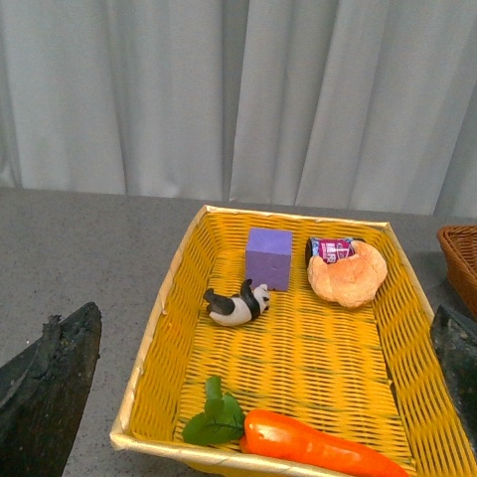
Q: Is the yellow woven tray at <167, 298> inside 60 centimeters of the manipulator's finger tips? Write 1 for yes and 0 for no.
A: 1
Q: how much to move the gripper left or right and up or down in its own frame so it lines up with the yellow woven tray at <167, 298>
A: 7.1 centimeters to the left, 18.8 centimeters down
